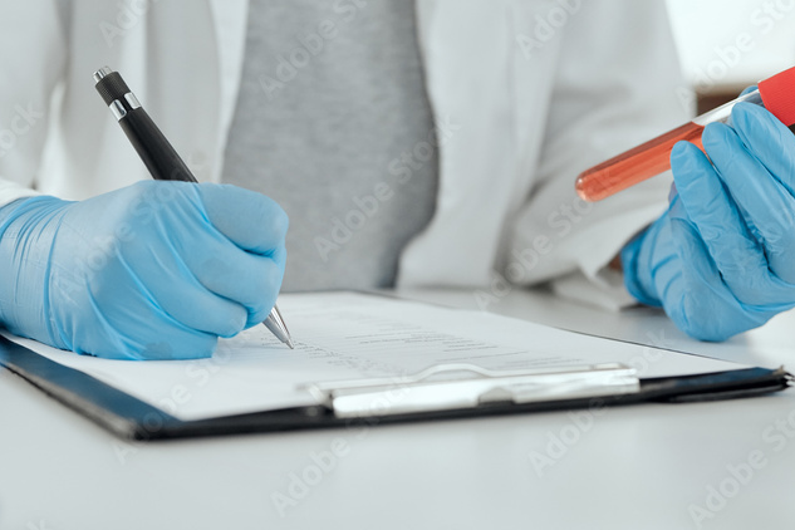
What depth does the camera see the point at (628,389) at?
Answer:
About 42.2 cm
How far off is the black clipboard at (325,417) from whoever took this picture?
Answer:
About 39.2 cm
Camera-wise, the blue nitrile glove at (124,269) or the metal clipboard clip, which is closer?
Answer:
The metal clipboard clip
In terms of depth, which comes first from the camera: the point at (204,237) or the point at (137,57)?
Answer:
The point at (204,237)
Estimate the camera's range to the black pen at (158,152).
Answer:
About 53.1 cm
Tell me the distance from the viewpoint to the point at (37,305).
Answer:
About 49.9 cm
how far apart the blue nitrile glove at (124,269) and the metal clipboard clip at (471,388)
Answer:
About 13.6 cm
